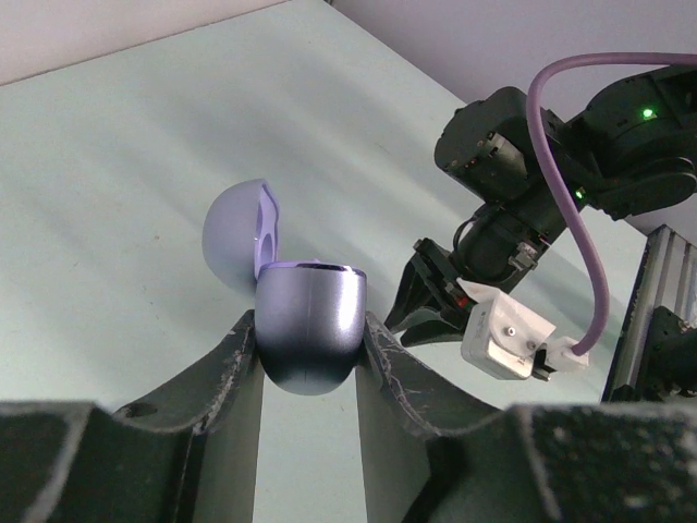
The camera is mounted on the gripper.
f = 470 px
more remote of the surface at x=415, y=89 and the surface at x=84, y=318: surface at x=415, y=89
straight-line distance the surface at x=350, y=231 to the surface at x=84, y=318 (cm): 29
farther from camera (the surface at x=603, y=257 vs the surface at x=429, y=408): surface at x=603, y=257
depth at the surface at x=444, y=329 (cm): 41
the surface at x=350, y=231 camera depth (cm): 54
